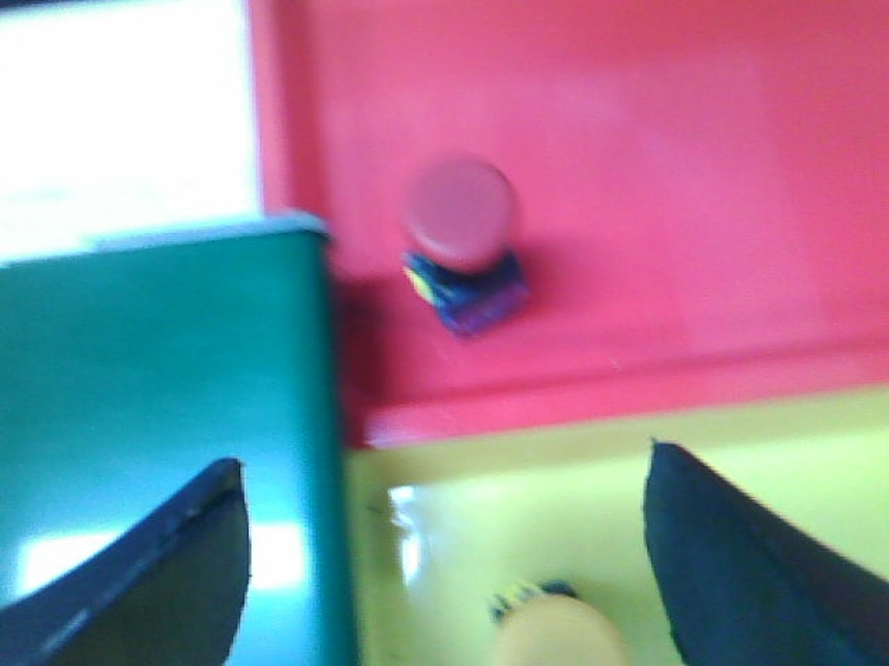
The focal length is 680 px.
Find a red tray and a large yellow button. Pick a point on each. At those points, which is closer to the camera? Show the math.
Red tray: at (692, 149), depth ≈ 30.2 cm
Large yellow button: at (553, 630), depth ≈ 18.3 cm
Comparison: 18.3 < 30.2
Closer to the camera: large yellow button
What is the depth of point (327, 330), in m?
0.222
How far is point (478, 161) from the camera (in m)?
0.219
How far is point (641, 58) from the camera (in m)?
0.316
